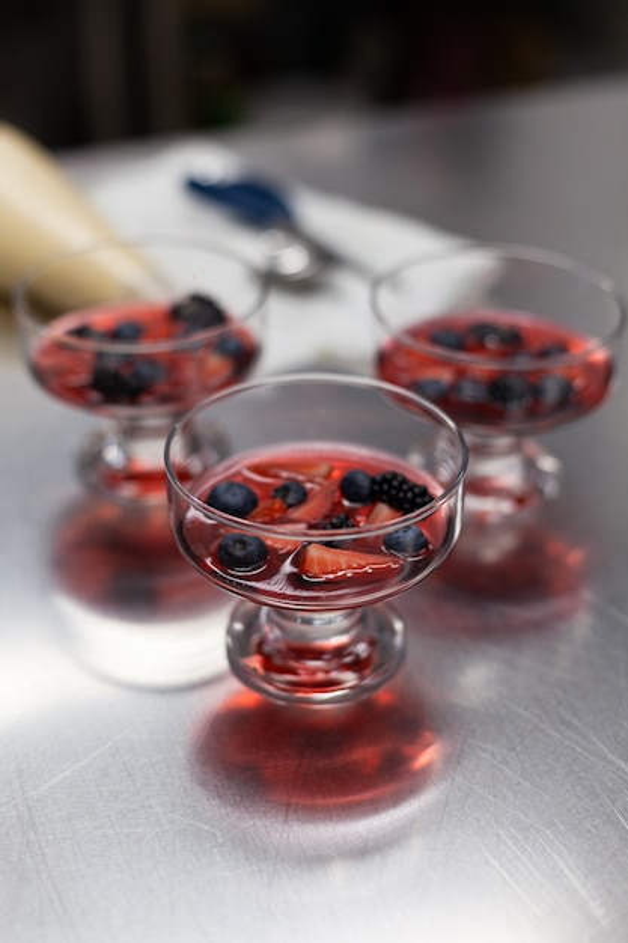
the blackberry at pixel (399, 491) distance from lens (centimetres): 70
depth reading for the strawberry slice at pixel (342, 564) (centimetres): 67
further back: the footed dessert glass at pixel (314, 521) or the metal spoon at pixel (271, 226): metal spoon
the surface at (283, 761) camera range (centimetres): 69
